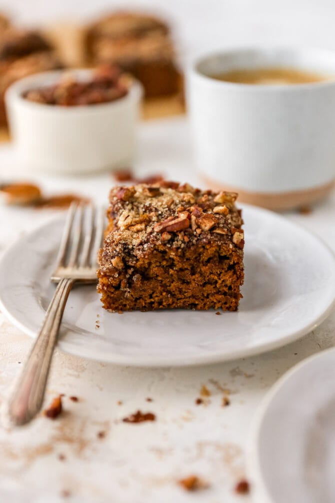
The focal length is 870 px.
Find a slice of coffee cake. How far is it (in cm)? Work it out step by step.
Position in the image: (172, 248)
Opposite edges: (99, 254), (243, 244)
Size in pixels = sqrt((243 - 99)**2 + (254 - 244)**2) = 144 px
Real size ~ 5.6 cm
Depth = focal length * real size / size in pixels = 870 * 5.6 / 144 = 33.8 cm
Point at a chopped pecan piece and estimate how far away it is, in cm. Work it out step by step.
Position in the image: (173, 224)
Opposite edges: (153, 228), (189, 220)
Size in pixels = sqrt((189 - 153)**2 + (228 - 220)**2) = 37 px
Real size ~ 1.4 cm
Depth = focal length * real size / size in pixels = 870 * 1.4 / 37 = 32.9 cm
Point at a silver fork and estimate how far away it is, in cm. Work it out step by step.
Position in the image: (65, 279)
Opposite edges: (17, 425), (92, 206)
Size in pixels = sqrt((92 - 17)**2 + (425 - 206)**2) = 231 px
Real size ~ 9.2 cm
Depth = focal length * real size / size in pixels = 870 * 9.2 / 231 = 34.6 cm
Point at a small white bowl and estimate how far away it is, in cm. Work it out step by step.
Position in the image: (72, 129)
Opposite edges: (9, 121), (134, 136)
Size in pixels = sqrt((134 - 9)**2 + (136 - 121)**2) = 126 px
Real size ~ 7.3 cm
Depth = focal length * real size / size in pixels = 870 * 7.3 / 126 = 50.4 cm
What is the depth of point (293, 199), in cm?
43.8
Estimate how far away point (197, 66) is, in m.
0.45
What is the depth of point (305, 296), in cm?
33.3
